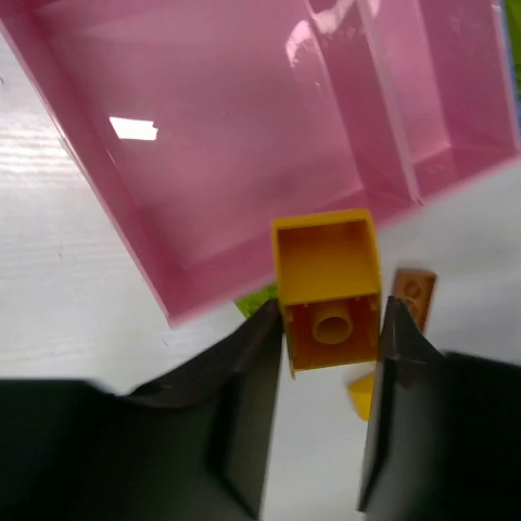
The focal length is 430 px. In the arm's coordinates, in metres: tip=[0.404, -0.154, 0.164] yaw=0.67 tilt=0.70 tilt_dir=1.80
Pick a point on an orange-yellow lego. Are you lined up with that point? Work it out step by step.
Orange-yellow lego: at (327, 252)
Spot straight below the gripper: (308, 312)
Error right in the image ≈ 0.006 m
Error up in the image ≈ 0.021 m
Image right, in the arm's axes = (cos(yaw), sin(yaw)) = (cos(0.67), sin(0.67)) = (0.784, 0.621)
Image up, in the arm's axes = (-sin(yaw), cos(yaw)) = (-0.621, 0.784)
Move = error right × image right + error up × image up = 0.006 × (0.784, 0.621) + 0.021 × (-0.621, 0.784) = (-0.008, 0.020) m
Goal = tip + move = (0.404, -0.154) + (-0.008, 0.020) = (0.396, -0.134) m
Length of the move = √((-0.008)² + 0.020²) = 0.022 m
Lined up (within 0.02 m)? 0.022 ≥ 0.02, so no
